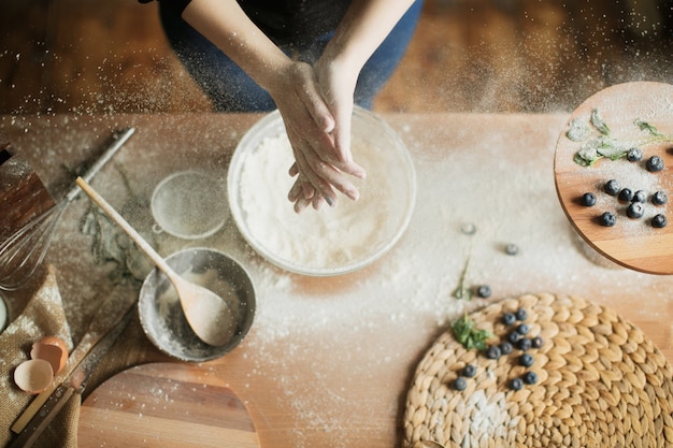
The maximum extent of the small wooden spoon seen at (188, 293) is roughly 28 centimetres.
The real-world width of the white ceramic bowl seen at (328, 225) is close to 24 centimetres.
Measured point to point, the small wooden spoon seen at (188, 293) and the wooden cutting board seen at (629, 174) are 56 centimetres apart.
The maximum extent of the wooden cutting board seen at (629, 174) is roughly 22 centimetres.
